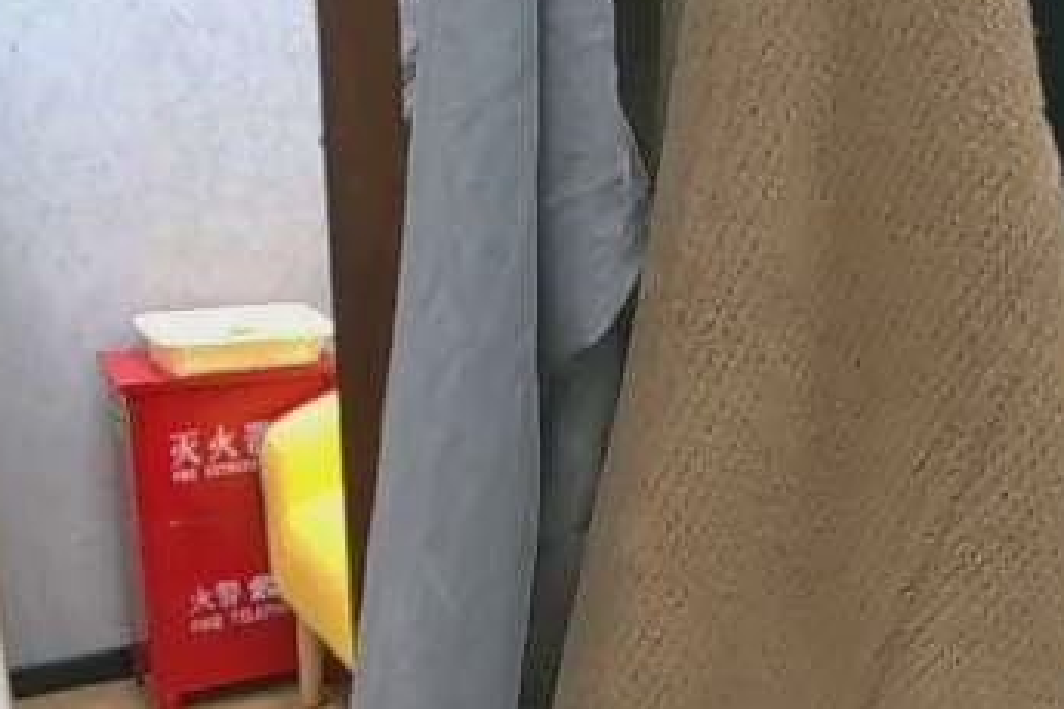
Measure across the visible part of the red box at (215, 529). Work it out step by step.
Actual size ≈ 52.4 cm
Edges: (215, 377), (215, 688)
Size in the image = 688 - 377 = 311 px
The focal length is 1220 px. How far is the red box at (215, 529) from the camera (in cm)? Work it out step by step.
Depth = focal length · actual size / size in the image = 1220 · 52.4 / 311 = 205.6 cm
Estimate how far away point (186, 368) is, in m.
1.860
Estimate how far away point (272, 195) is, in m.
2.086
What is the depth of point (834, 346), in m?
0.325
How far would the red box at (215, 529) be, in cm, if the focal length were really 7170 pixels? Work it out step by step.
Depth = focal length · actual size / size in the image = 7170 · 52.4 / 311 = 1208.1 cm
